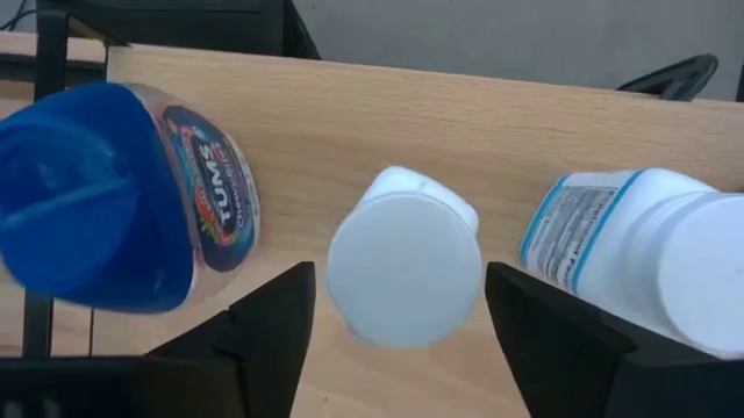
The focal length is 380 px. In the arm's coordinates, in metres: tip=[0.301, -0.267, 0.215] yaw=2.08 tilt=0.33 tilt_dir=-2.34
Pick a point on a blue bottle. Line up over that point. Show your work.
Blue bottle: pixel (130, 216)
Spot straight below the gripper: (405, 275)
Gap right in the image ≈ -0.068 m
Gap up in the image ≈ 0.017 m
Image right, in the arm's axes = (cos(yaw), sin(yaw)) = (cos(2.08), sin(2.08)) = (-0.487, 0.873)
Image up, in the arm's axes = (-sin(yaw), cos(yaw)) = (-0.873, -0.487)
Move = gap right × image right + gap up × image up = -0.068 × (-0.487, 0.873) + 0.017 × (-0.873, -0.487) = (0.018, -0.068) m
Target = tip + move = (0.301, -0.267) + (0.018, -0.068) = (0.319, -0.335) m
Distance to move = √(0.018² + (-0.068)²) = 0.070 m
Already lined up (within 0.02 m)? 0.070 ≥ 0.02, so no
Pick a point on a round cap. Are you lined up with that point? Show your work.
Round cap: pixel (403, 267)
Spot straight below the gripper: (405, 275)
Gap right in the image ≈ 0.000 m
Gap up in the image ≈ 0.006 m
Image right, in the arm's axes = (cos(yaw), sin(yaw)) = (cos(2.08), sin(2.08)) = (-0.487, 0.873)
Image up, in the arm's axes = (-sin(yaw), cos(yaw)) = (-0.873, -0.487)
Move = gap right × image right + gap up × image up = 0.000 × (-0.487, 0.873) + 0.006 × (-0.873, -0.487) = (-0.005, -0.003) m
Target = tip + move = (0.301, -0.267) + (-0.005, -0.003) = (0.296, -0.270) m
Distance to move = √((-0.005)² + (-0.003)²) = 0.006 m
Lined up (within 0.02 m)? 0.006 < 0.02, so yes
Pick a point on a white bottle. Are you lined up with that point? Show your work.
White bottle: pixel (634, 236)
Spot straight below the gripper: (405, 275)
Gap right in the image ≈ 0.063 m
Gap up in the image ≈ 0.012 m
Image right, in the arm's axes = (cos(yaw), sin(yaw)) = (cos(2.08), sin(2.08)) = (-0.487, 0.873)
Image up, in the arm's axes = (-sin(yaw), cos(yaw)) = (-0.873, -0.487)
Move = gap right × image right + gap up × image up = 0.063 × (-0.487, 0.873) + 0.012 × (-0.873, -0.487) = (-0.041, 0.049) m
Target = tip + move = (0.301, -0.267) + (-0.041, 0.049) = (0.260, -0.218) m
Distance to move = √((-0.041)² + 0.049²) = 0.064 m
Lined up (within 0.02 m)? 0.064 ≥ 0.02, so no
